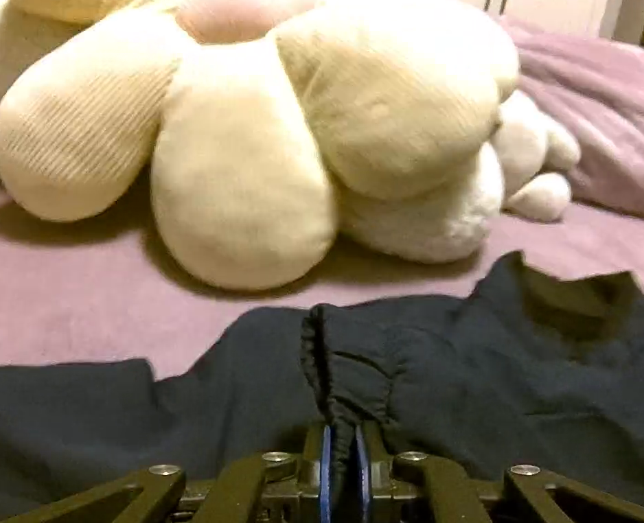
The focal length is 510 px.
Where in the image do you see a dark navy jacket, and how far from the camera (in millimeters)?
[576, 391], 253 millimeters

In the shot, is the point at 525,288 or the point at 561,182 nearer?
the point at 525,288

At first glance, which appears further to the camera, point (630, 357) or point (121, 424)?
point (630, 357)

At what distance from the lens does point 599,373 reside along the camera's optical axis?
0.28 metres

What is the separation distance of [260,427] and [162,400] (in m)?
0.06

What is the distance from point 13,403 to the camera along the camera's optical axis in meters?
0.22

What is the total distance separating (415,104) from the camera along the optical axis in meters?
0.35

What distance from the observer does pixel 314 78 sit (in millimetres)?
370

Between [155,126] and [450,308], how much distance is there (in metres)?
0.27

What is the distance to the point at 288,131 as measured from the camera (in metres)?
0.37

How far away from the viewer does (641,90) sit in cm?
60.4

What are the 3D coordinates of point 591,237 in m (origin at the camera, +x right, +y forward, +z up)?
(0.312, 0.543, 0.033)

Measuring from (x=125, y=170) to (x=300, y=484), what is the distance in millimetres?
355

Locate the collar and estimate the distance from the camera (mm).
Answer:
[570,294], 396 mm

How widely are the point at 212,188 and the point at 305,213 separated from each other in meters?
0.07

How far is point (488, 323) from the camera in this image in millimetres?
317

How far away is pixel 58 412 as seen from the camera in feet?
0.73

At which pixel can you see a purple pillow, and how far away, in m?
(631, 123), 0.596 m

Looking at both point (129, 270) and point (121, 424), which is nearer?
point (121, 424)

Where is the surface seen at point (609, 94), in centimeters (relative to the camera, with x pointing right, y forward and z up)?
(39.4, 61.0, 24.1)
